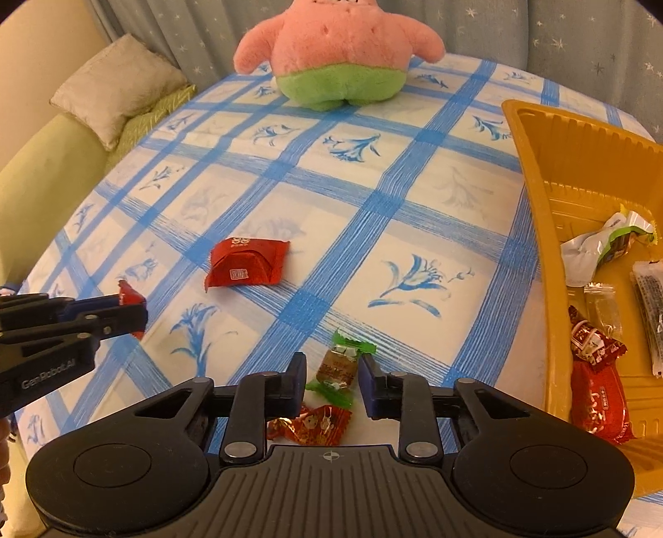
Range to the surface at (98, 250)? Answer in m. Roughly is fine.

I'd say 0.31m.

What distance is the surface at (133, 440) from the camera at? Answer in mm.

It's 52mm away.

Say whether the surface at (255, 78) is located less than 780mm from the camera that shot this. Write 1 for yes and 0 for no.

1

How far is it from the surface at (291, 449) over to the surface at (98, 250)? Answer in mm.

Around 382mm, point to point.

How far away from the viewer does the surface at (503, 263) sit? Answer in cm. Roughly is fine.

It's about 20cm away.

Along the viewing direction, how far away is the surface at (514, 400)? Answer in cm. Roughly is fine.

It's 7cm away.

